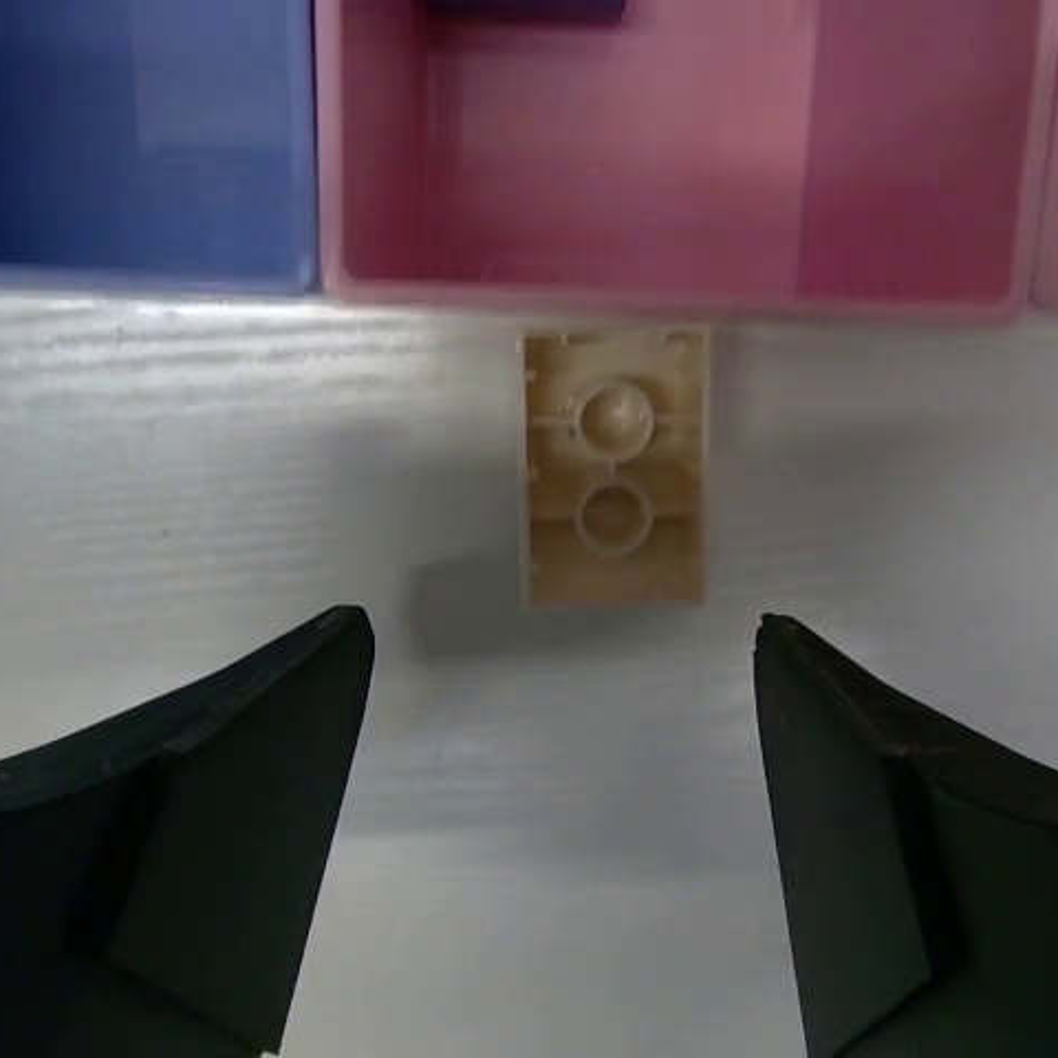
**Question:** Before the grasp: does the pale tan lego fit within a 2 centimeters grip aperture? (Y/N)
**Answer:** N

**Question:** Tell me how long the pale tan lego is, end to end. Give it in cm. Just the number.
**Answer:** 4.6

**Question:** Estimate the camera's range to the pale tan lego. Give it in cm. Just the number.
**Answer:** 14.4

